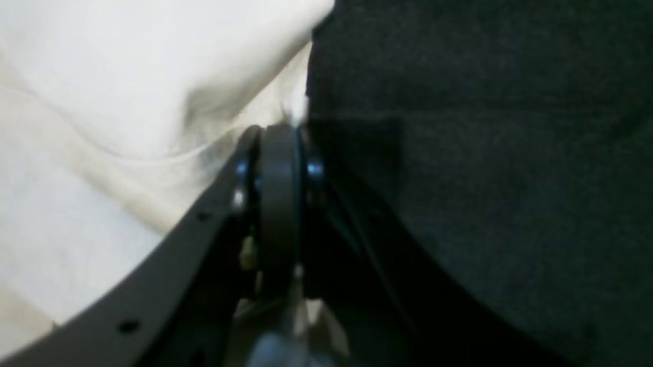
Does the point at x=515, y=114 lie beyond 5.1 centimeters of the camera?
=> yes
